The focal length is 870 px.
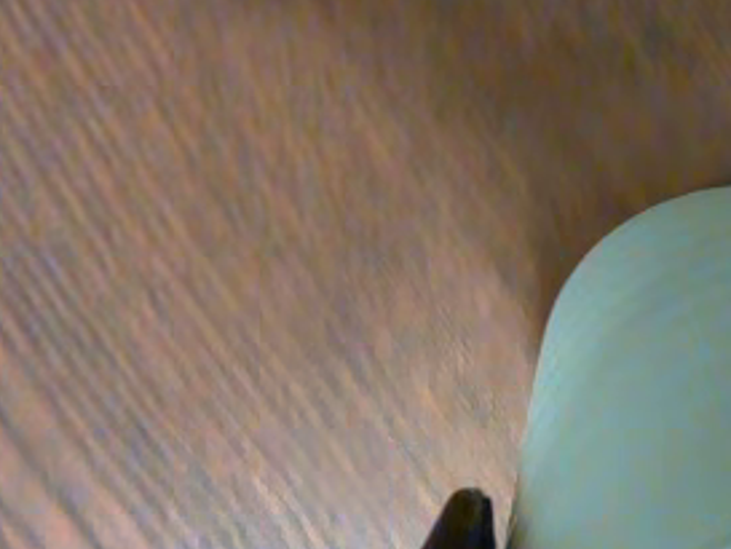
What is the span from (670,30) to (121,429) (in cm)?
10.4

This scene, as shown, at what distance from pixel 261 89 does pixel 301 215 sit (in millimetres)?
19

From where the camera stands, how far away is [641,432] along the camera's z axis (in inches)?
3.18

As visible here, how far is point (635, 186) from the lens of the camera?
0.444ft

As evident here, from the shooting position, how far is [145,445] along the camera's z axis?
13.8cm

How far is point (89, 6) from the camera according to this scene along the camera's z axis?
12.5cm

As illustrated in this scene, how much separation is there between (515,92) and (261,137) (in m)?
0.039

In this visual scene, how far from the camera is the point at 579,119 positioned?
0.435ft

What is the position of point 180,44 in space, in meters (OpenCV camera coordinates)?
(-0.025, -0.033, 0.127)

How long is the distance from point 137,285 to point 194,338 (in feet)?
0.037

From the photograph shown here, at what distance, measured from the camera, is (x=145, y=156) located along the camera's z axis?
0.425 feet

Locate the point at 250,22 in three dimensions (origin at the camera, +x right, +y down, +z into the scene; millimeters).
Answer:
(-16, -36, 127)

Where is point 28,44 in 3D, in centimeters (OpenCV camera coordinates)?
(-4.5, -3.1, 12.6)

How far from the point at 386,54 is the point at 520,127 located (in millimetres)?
23

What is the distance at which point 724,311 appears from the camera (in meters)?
0.094

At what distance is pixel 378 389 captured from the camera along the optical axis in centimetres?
13.9

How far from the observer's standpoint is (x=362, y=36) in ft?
0.420

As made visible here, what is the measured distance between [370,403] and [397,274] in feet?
0.068
